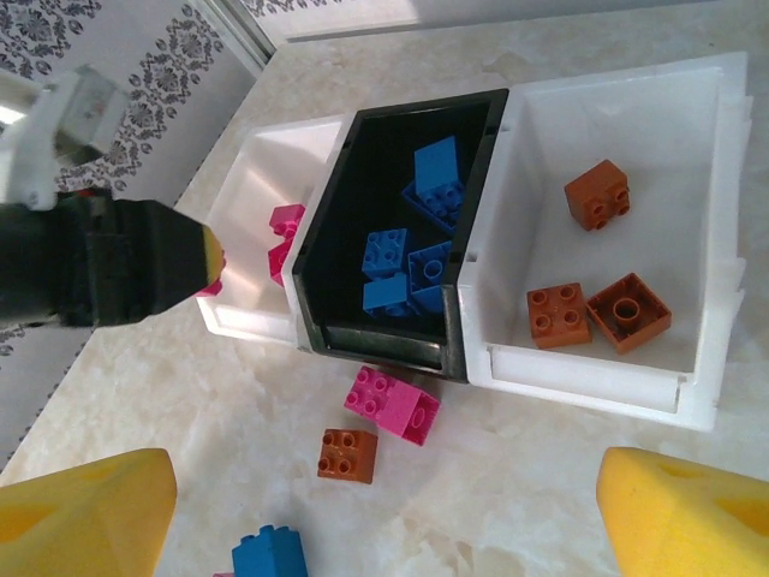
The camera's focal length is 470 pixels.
Suppose a coordinate system puts the orange brick at <556, 307> at a lower x than the blue lego at <273, 553>. Toward which image side, right or left, does x increase?
Answer: left
Assuming the lens faces north, is the brown lego at <598, 195> west or east of the blue lego at <273, 553>?
Answer: east
Which is safer from a crop that removes the bottom part of the photo, the brown lego at <598, 195> or the blue lego at <273, 553>?
Answer: the brown lego
If this picture were projected onto a screen, which side would the brown lego at <598, 195> be on for the audience in front: right or left?
Answer: right
